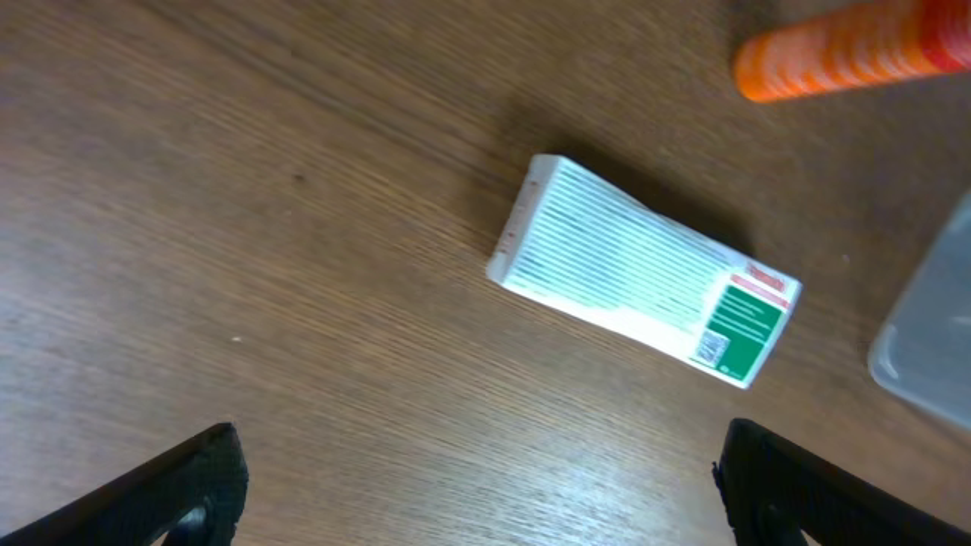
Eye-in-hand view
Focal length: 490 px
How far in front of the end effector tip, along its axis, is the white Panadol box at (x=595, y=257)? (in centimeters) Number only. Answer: 9.3
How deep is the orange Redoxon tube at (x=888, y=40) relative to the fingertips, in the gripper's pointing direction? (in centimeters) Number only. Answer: 9.0
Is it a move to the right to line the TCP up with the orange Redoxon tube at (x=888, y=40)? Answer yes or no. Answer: yes
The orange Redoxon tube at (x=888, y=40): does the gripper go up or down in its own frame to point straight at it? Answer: up
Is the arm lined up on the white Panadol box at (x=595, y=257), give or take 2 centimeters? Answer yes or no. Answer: no
